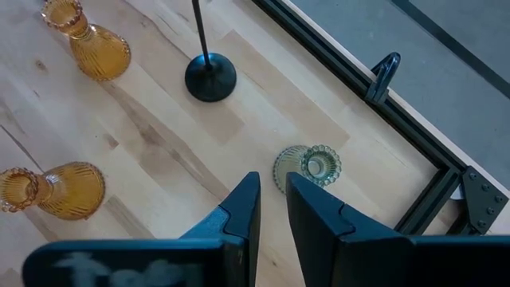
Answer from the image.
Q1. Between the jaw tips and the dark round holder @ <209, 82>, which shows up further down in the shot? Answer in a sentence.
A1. In the shot, the jaw tips appear further down.

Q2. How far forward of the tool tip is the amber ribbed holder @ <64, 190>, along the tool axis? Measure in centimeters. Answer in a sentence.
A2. For the fingertips to be even with the amber ribbed holder @ <64, 190>, the arm must advance 13.6 centimeters.

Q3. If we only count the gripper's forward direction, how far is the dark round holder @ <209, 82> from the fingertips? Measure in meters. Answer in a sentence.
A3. The forward distance from the fingertips along the gripper's axis to the dark round holder @ <209, 82> is 0.245 meters.

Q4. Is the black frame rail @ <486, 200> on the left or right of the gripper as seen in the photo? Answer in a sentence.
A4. Measured against the claw, the black frame rail @ <486, 200> lies right.

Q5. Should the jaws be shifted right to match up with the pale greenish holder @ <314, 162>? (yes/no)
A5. yes

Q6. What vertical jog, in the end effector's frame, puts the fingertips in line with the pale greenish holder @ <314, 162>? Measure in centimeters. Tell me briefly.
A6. Go 5.0 centimeters down.

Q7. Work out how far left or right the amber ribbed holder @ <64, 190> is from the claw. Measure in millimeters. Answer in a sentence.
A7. The left-right offset of the amber ribbed holder @ <64, 190> with respect to the end effector is 208 millimeters to the left.

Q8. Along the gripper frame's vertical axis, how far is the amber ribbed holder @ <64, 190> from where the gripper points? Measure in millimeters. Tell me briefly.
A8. Move 85 millimeters down.

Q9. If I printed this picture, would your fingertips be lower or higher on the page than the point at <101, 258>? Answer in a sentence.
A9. The fingertips are higher in the picture.

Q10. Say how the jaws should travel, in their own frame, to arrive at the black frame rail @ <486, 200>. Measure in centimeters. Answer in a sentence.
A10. You'd move 27.6 centimeters to the right, 12.2 centimeters down and 17.7 centimeters forward.

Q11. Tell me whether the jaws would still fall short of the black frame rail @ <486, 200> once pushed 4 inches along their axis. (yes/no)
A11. yes

